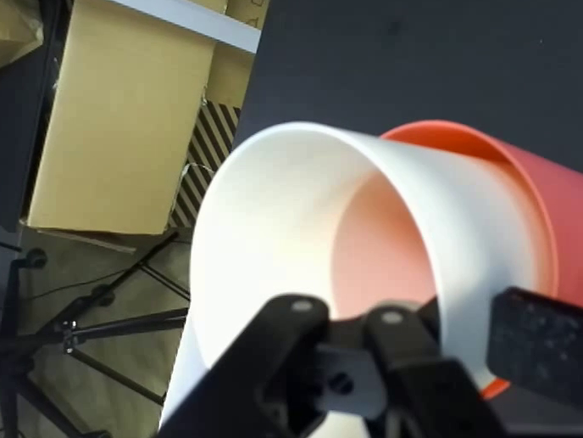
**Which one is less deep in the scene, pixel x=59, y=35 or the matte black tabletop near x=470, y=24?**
the matte black tabletop near x=470, y=24

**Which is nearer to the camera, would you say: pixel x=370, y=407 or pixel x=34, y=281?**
pixel x=370, y=407

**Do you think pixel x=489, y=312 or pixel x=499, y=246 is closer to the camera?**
pixel x=489, y=312

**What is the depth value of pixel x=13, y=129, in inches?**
~49.0 inches

